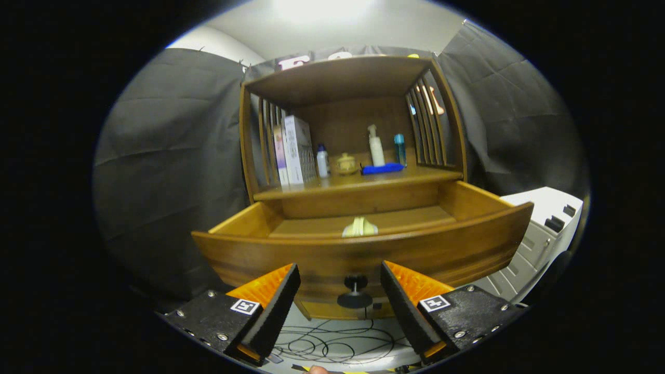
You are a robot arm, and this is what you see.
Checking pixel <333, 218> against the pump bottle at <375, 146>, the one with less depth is pixel <333, 218>.
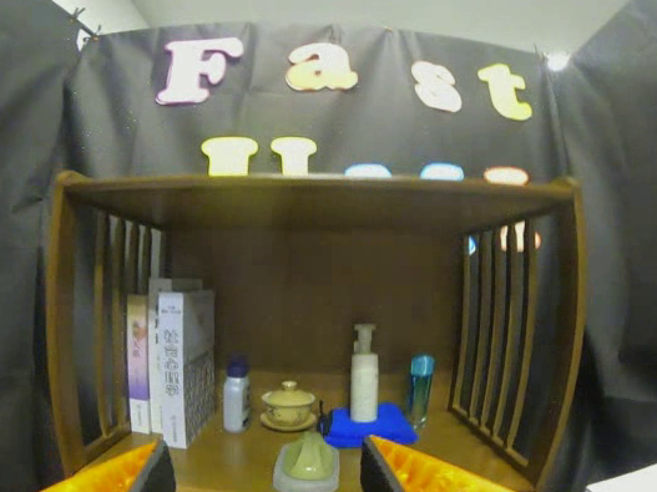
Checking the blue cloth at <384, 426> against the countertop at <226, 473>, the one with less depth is the countertop.
